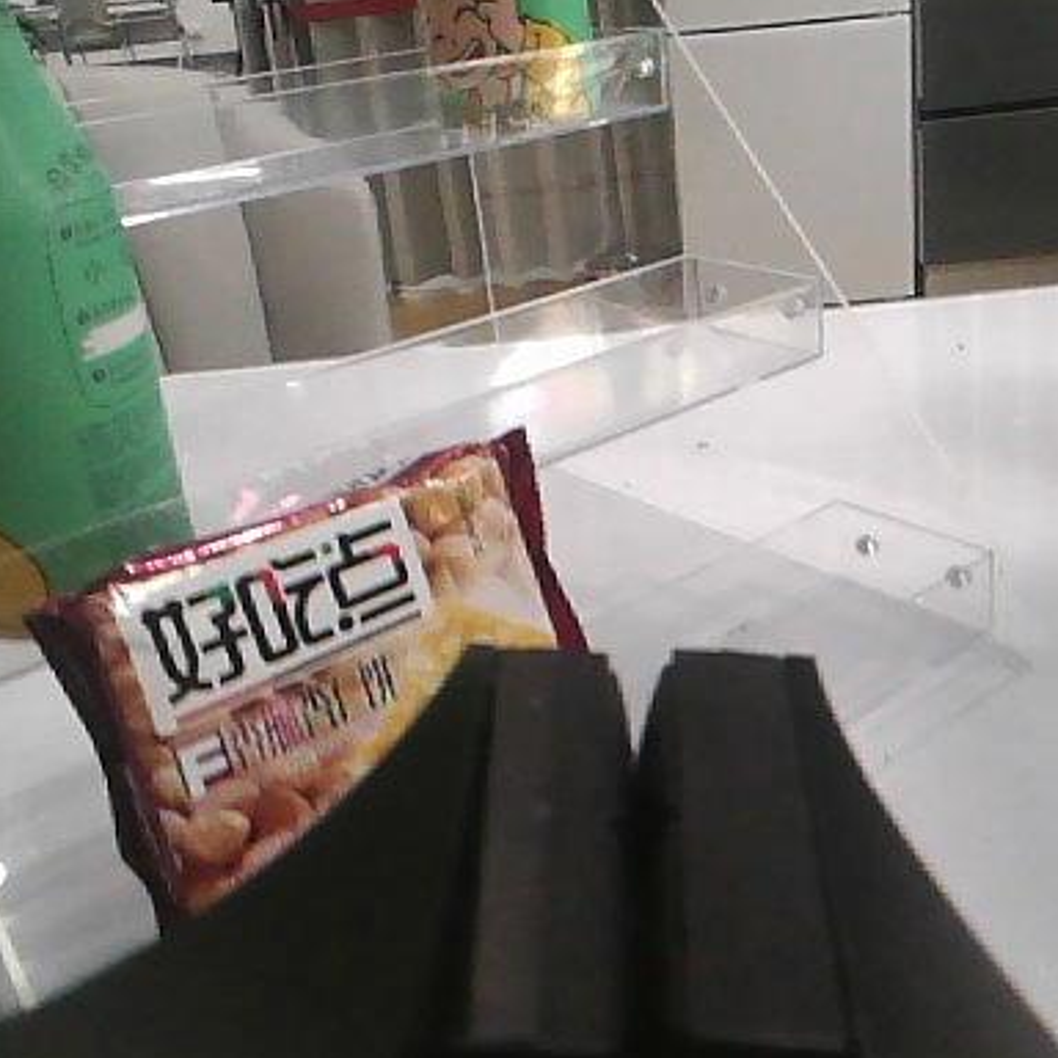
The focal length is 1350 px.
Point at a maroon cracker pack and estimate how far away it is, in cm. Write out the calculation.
Position in the image: (243, 668)
Edges: (103, 761), (556, 579)
Size in pixels = √((556 − 103)² + (761 − 579)²) = 488 px
Actual size ≈ 13.2 cm
Distance from the camera = focal length × actual size / size in pixels = 1350 × 13.2 / 488 = 36.5 cm
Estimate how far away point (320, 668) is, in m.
0.353
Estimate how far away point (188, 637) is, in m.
0.335
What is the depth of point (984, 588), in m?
0.524
